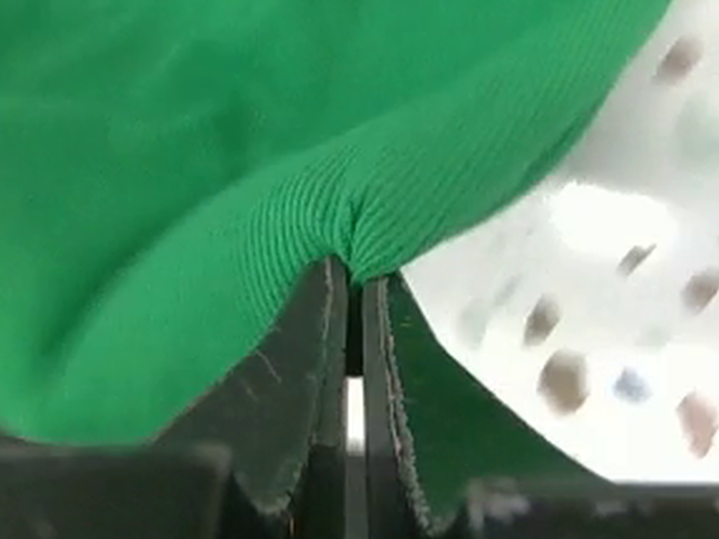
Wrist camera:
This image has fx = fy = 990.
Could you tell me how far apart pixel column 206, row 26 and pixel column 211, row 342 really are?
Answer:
About 147 millimeters
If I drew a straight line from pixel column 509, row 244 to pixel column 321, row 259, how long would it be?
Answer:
About 165 millimeters
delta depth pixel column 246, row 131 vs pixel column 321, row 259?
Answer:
About 128 millimeters
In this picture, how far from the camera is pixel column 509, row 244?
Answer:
About 302 millimeters
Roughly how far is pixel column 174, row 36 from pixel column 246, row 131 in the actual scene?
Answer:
About 40 millimeters
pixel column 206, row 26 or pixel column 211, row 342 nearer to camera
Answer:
Pixel column 211, row 342
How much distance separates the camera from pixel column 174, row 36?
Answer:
About 285 millimeters
